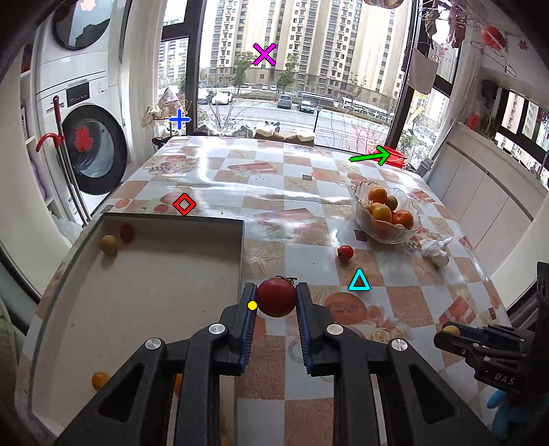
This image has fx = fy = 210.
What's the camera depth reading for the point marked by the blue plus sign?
137.3 cm

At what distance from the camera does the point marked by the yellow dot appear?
10.0 cm

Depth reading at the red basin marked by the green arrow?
138.7 cm

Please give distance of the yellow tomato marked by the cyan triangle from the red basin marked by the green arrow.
153.8 cm

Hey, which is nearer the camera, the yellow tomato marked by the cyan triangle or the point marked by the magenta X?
the yellow tomato marked by the cyan triangle

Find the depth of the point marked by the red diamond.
31.2 cm

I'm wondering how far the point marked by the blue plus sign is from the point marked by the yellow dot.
175.4 cm

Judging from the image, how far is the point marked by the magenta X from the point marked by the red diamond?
310.9 cm

